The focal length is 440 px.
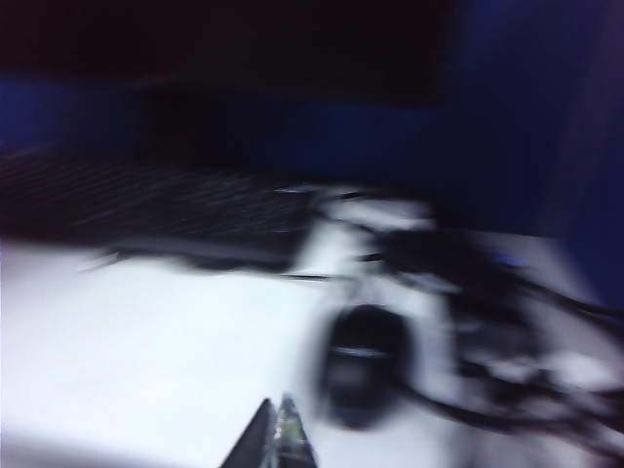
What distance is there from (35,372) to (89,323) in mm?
53

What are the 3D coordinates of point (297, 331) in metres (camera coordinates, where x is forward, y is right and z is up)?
(0.337, -0.015, -0.076)

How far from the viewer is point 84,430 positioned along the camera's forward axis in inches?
10.12

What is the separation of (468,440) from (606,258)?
1.067 feet

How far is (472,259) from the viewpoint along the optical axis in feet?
1.352

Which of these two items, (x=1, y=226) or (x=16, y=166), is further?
(x=16, y=166)

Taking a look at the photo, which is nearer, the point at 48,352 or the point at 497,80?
the point at 48,352

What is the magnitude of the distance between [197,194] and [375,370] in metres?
0.311

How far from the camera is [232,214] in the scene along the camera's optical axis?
46.0 cm

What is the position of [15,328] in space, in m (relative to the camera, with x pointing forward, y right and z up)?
(0.330, -0.224, -0.071)

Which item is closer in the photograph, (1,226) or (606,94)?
(1,226)

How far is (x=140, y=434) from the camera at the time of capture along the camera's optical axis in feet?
0.841

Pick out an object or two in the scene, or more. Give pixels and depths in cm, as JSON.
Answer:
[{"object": "black mouse", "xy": [361, 375], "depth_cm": 25.9}]

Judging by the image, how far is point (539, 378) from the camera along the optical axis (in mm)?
328

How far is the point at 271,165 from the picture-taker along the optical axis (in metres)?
0.651

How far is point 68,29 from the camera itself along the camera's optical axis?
0.460m

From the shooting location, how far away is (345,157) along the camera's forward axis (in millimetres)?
631

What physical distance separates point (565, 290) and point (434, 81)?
0.965 feet
